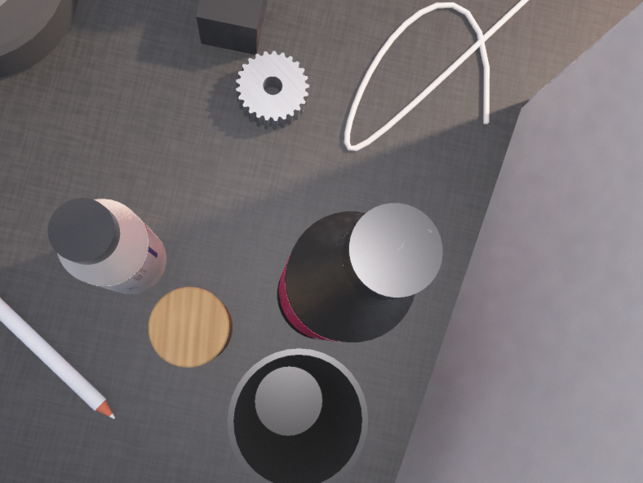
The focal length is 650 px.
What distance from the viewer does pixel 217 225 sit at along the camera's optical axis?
43.2cm

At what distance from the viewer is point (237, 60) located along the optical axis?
44.9 cm

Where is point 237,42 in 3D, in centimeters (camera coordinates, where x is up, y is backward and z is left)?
(13.3, -43.7, 5.7)

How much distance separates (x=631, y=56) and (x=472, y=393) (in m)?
0.184

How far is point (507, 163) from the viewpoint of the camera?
445 millimetres

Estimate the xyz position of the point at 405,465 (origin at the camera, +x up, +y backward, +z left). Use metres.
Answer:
(-0.142, -0.413, -0.053)

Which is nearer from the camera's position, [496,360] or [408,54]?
[496,360]

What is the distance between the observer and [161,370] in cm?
41.5

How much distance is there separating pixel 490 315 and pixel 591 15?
0.858 ft

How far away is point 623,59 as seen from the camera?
31.8 cm

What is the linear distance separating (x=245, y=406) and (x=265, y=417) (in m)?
0.054

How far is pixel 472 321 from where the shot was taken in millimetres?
390

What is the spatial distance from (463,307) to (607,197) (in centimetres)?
15.7

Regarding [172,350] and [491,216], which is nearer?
[172,350]

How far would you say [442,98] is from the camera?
46.0 cm

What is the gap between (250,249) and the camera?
43.2cm

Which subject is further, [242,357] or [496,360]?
[242,357]
